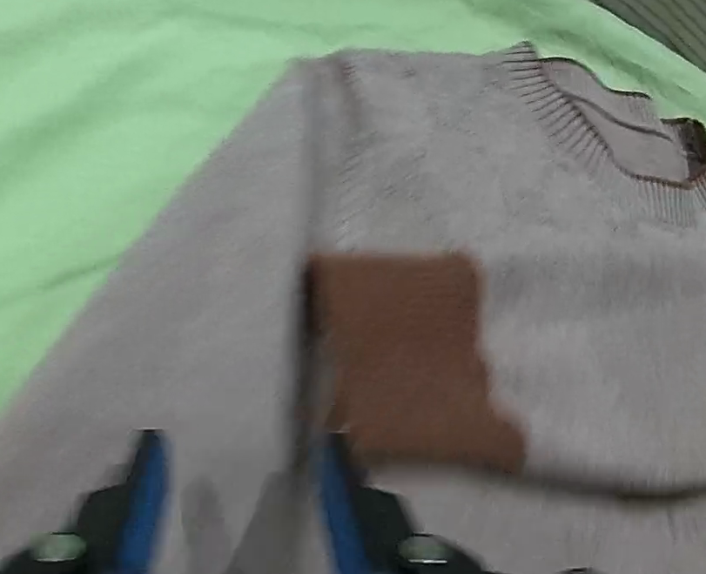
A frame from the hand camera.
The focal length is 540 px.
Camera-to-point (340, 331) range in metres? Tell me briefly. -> 0.162 metres, roughly.
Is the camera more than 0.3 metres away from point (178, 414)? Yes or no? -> No.
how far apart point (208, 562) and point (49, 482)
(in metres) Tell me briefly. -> Estimated: 0.044 metres.
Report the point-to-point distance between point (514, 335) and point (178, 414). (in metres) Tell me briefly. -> About 0.116 metres.
